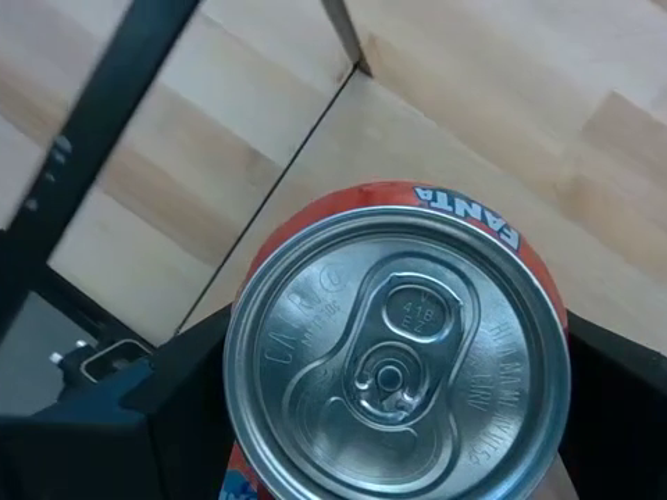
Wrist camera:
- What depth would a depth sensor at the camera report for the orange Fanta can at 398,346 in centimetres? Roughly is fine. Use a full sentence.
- Along the camera's viewing axis, the orange Fanta can at 398,346 is 7 centimeters out.
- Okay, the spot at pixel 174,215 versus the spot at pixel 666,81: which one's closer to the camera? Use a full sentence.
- Of the spot at pixel 174,215 and the spot at pixel 666,81, the lower depth value goes to the spot at pixel 666,81.
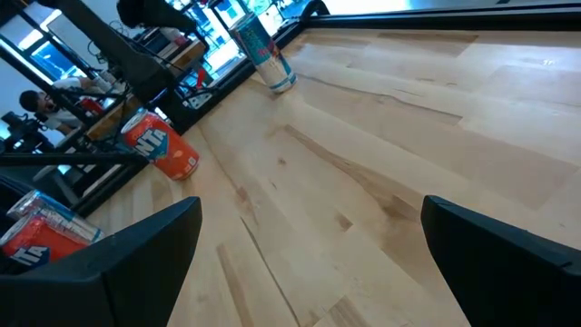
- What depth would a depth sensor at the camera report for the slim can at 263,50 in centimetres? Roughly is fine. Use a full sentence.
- Along the camera's viewing axis, the slim can at 263,50 is 50 centimeters out.
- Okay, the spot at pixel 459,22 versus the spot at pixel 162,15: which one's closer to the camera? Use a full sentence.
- Of the spot at pixel 459,22 and the spot at pixel 162,15, the lower depth value goes to the spot at pixel 459,22.
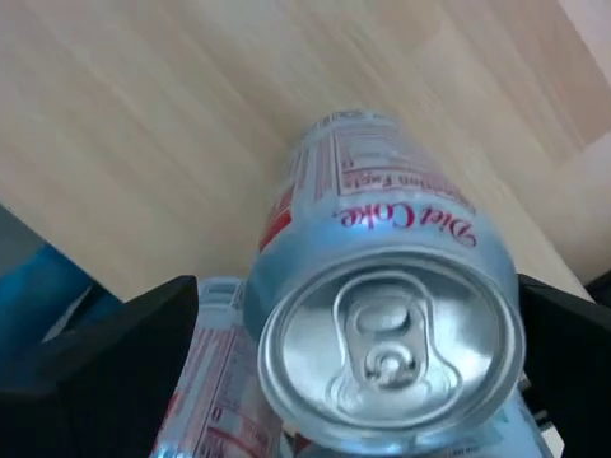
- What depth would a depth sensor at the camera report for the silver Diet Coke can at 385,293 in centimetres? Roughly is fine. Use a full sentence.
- Along the camera's viewing axis, the silver Diet Coke can at 385,293 is 8 centimeters out.
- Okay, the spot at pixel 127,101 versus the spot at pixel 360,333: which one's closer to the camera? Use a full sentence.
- Of the spot at pixel 127,101 and the spot at pixel 360,333, the lower depth value goes to the spot at pixel 360,333.
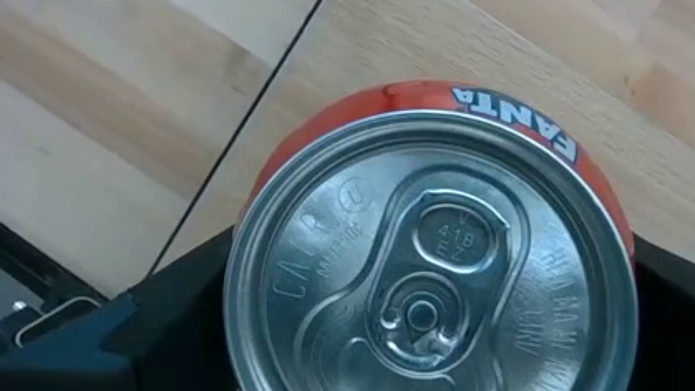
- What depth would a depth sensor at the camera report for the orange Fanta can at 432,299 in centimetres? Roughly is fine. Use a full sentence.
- Along the camera's viewing axis, the orange Fanta can at 432,299 is 7 centimeters out.
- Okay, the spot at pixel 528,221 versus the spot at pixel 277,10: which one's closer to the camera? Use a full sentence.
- Of the spot at pixel 528,221 and the spot at pixel 277,10, the lower depth value goes to the spot at pixel 528,221.
